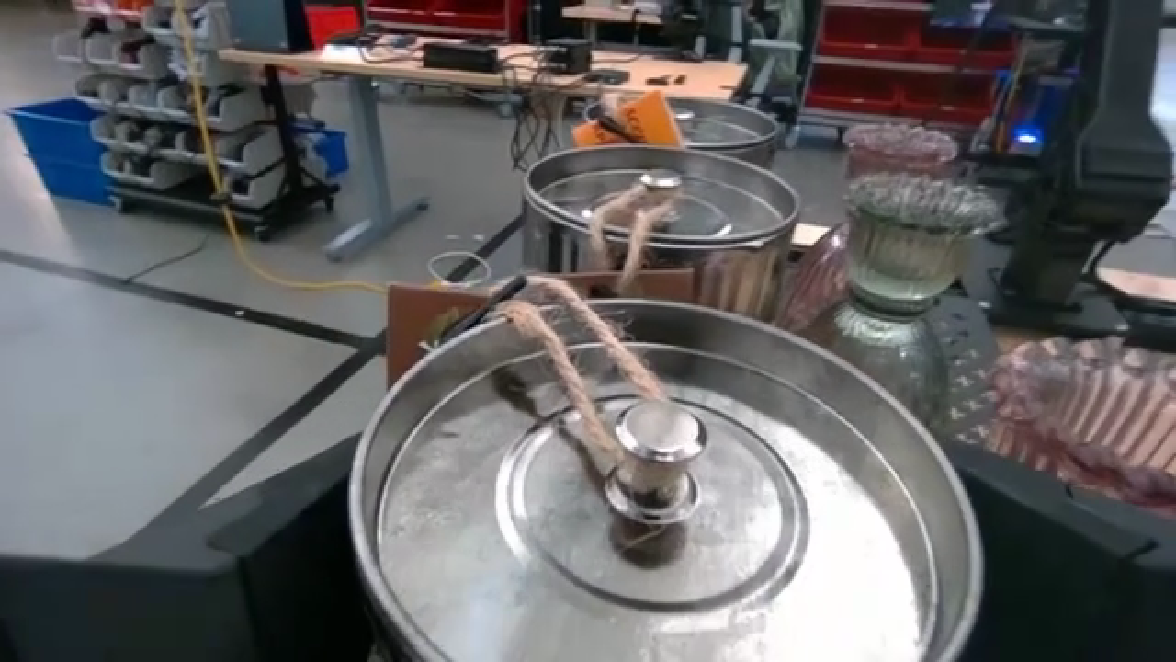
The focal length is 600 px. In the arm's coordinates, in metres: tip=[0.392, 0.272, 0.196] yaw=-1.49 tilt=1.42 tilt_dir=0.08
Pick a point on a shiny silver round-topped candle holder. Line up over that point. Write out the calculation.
Shiny silver round-topped candle holder: pixel (664, 488)
Where the gripper would land: (647, 440)
Error right in the picture ~ -0.001 m
Error up in the picture ~ -0.027 m
Picture right, in the arm's axes = (cos(yaw), sin(yaw)) = (cos(-1.49), sin(-1.49)) = (0.081, -0.997)
Picture up, in the arm's axes = (-sin(yaw), cos(yaw)) = (0.997, 0.081)
Move = error right * picture right + error up * picture up = -0.001 * (0.081, -0.997) + (-0.027) * (0.997, 0.081) = (-0.027, -0.001) m
New position = tip + move = (0.392, 0.272) + (-0.027, -0.001) = (0.365, 0.271) m
Distance to move = sqrt((-0.027)**2 + (-0.001)**2) = 0.027 m
Lined up before the move (within 0.02 m)? 0.027 >= 0.02, so no
